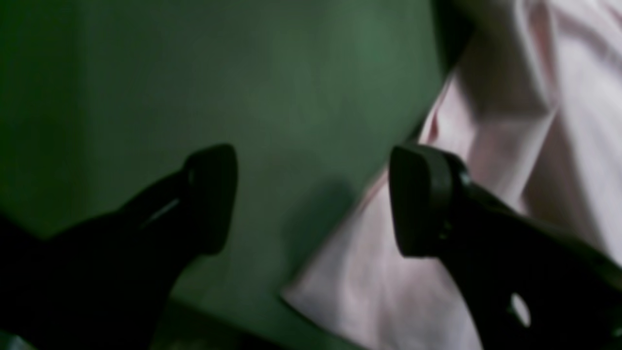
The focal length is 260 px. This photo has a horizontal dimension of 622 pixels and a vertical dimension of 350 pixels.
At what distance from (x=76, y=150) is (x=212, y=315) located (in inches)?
3.59

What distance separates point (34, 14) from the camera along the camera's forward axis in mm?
98

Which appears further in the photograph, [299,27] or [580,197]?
[580,197]

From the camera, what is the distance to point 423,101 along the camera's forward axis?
0.148m

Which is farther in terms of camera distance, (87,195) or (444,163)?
(87,195)

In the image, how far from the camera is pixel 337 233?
137mm

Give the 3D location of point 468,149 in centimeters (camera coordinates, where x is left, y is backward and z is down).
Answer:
(-9.2, -15.9, -1.7)

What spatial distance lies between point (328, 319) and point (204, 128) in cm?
11.2

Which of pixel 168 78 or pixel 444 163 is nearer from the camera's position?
pixel 444 163

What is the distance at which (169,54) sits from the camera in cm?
11.2

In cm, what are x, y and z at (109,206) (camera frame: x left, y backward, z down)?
(8.7, -11.0, 1.2)

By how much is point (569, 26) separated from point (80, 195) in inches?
11.70

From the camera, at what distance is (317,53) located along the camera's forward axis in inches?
5.13

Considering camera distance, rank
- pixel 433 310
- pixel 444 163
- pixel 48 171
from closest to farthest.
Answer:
1. pixel 444 163
2. pixel 48 171
3. pixel 433 310

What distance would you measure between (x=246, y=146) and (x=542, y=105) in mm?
175

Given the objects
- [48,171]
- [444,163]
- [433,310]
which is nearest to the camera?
[444,163]

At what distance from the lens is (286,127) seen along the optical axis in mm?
128

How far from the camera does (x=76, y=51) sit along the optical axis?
102 mm

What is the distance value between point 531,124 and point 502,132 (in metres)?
0.018

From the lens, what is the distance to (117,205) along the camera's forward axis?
111mm

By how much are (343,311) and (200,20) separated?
0.507ft

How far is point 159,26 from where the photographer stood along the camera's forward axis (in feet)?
0.361

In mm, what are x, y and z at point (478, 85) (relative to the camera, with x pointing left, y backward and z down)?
(-98, -159, -56)
